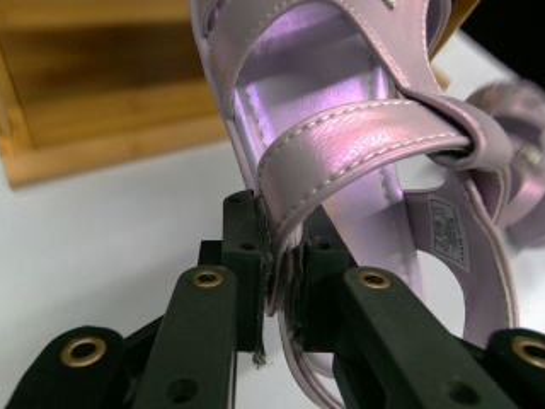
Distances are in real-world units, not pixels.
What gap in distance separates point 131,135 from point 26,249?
10.3 cm

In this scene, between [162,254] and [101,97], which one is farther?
[101,97]

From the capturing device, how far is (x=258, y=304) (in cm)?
8.2

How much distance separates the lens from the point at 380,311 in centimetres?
6.6

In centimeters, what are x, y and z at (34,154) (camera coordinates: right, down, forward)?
(-15.1, -3.2, 22.1)

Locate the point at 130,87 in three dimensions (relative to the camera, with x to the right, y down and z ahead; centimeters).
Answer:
(-11.4, -9.3, 28.6)

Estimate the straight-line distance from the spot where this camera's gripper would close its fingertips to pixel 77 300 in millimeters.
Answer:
139

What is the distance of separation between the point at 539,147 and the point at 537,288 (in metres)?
0.12

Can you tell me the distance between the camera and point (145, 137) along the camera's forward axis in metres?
0.26

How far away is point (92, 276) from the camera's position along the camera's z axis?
0.20 metres

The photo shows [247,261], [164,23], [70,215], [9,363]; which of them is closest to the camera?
[247,261]

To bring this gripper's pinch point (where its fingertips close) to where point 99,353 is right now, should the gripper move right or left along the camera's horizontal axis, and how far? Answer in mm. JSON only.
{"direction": "left", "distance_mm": 26}

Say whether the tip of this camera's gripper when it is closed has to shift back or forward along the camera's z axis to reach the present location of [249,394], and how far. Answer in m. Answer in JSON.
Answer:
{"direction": "forward", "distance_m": 0.084}

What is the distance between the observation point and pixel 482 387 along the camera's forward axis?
0.05 metres

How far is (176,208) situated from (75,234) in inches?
2.54

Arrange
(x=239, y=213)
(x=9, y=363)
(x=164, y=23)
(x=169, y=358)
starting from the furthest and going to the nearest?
1. (x=164, y=23)
2. (x=9, y=363)
3. (x=239, y=213)
4. (x=169, y=358)

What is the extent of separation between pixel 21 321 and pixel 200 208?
12.2cm

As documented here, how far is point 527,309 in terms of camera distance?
30.3 cm

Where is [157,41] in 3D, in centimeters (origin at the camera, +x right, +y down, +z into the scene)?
(-10.6, -14.9, 33.0)

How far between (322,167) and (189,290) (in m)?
0.04

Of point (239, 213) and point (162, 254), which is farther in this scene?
point (162, 254)

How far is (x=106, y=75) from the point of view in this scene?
0.28m

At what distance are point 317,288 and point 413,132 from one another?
0.04 meters

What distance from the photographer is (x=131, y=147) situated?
0.25m

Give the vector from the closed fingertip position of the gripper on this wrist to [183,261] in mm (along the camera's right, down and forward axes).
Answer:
(-55, 28, 112)

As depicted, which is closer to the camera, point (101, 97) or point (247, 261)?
point (247, 261)

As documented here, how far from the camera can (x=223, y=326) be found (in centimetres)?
6.0
